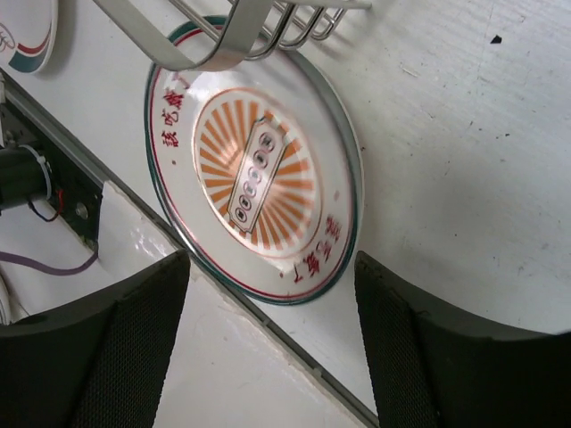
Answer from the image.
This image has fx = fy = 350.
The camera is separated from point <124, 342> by 9.0 centimetres.
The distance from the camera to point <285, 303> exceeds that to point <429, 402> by 16.0 centimetres.
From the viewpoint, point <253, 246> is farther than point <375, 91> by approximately 6.6 centimetres.
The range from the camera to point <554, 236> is 15.9 centimetres.
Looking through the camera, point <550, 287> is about 16.7 centimetres away.
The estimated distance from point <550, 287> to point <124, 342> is 18.6 centimetres.
